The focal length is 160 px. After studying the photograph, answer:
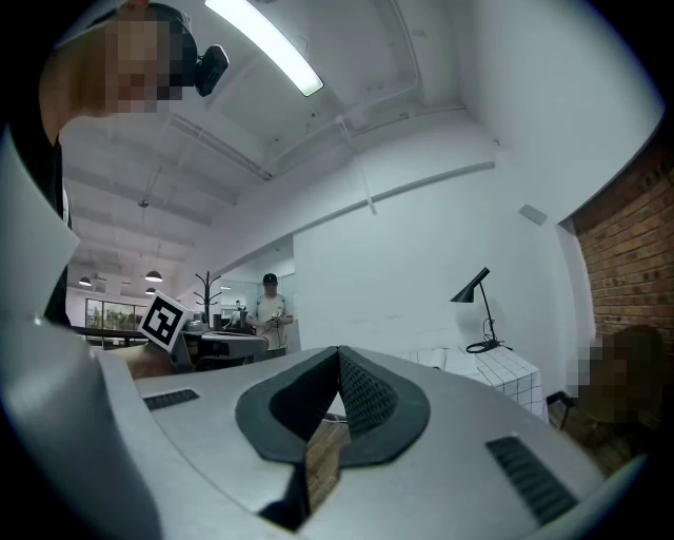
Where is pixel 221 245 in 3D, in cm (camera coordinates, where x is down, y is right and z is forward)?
(-51.0, -253.3, 294.9)

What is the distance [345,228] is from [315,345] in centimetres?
124.1

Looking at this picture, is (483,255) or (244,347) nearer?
(244,347)

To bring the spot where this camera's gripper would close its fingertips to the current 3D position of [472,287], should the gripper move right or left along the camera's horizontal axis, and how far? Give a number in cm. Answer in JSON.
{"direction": "right", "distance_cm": 84.5}

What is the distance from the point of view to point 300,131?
1.76 metres

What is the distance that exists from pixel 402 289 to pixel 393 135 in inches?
66.51

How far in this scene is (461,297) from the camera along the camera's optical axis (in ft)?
2.77

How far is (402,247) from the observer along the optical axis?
1.29 m

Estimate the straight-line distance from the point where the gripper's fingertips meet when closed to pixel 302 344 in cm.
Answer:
172.4

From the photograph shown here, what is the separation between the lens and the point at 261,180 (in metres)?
2.50

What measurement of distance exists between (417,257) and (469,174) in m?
0.95

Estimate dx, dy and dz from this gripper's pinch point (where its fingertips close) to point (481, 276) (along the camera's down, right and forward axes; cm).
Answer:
(-0.3, 89.7, 68.9)

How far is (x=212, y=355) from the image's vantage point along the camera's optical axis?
17.7 cm

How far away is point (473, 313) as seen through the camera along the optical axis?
938mm

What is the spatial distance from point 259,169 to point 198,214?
2.60 metres

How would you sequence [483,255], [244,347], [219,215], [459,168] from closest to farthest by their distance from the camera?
1. [244,347]
2. [483,255]
3. [459,168]
4. [219,215]

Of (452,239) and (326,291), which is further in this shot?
(326,291)

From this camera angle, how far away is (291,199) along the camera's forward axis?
203.1 centimetres

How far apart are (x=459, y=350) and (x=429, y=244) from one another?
2.715 ft

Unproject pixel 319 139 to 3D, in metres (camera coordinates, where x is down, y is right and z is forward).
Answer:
(-1.776, -0.270, 1.825)

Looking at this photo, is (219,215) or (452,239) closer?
(452,239)

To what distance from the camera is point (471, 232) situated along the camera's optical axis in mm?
1032

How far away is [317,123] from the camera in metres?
1.66

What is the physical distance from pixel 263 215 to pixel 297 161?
98.6 cm

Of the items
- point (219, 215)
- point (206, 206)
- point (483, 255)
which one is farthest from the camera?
point (219, 215)

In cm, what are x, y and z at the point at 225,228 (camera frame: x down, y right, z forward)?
(-88.5, -247.4, 298.3)

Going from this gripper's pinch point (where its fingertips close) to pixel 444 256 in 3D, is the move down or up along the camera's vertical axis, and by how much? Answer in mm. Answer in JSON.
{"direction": "up", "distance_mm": 148}
